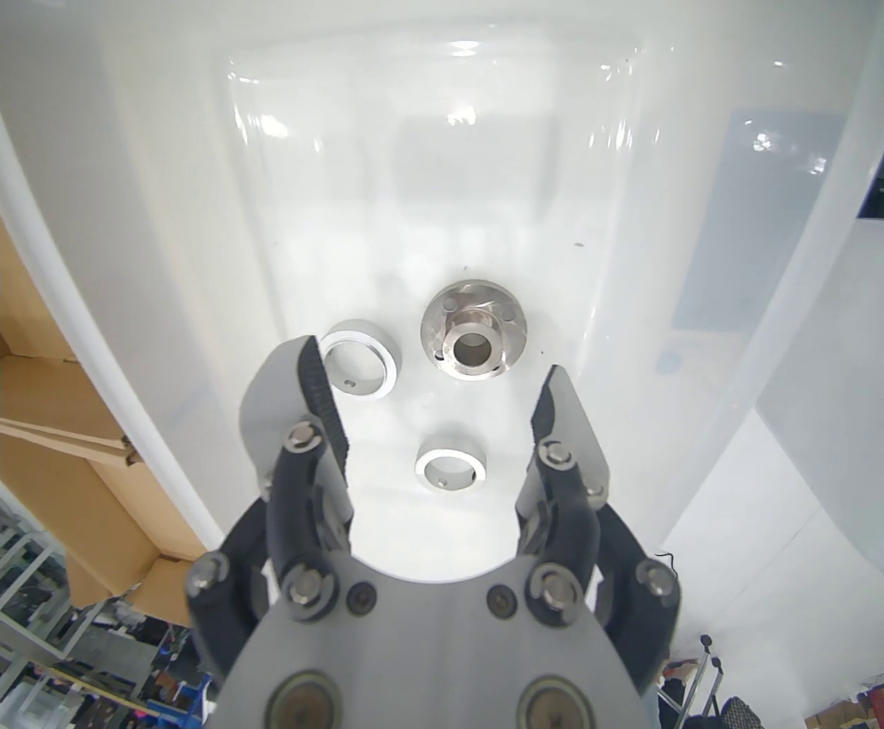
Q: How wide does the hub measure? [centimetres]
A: around 5.1 cm
